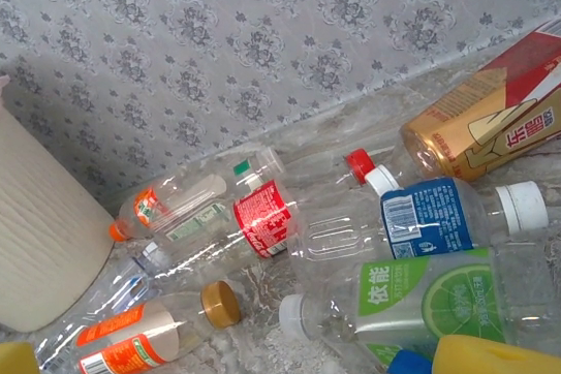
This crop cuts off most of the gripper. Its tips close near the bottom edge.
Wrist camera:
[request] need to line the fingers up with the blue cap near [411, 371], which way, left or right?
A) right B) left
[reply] A)
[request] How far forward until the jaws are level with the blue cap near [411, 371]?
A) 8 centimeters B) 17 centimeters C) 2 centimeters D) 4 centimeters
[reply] A)
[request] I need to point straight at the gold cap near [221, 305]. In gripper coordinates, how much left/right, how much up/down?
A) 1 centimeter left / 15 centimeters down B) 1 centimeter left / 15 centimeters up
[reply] A)
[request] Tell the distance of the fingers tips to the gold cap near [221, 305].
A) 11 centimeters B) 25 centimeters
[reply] B)
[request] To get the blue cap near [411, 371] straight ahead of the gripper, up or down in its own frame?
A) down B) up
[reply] A)
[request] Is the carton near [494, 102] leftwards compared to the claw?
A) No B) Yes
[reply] A)
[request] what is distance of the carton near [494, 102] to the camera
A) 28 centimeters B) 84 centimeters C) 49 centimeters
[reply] A)
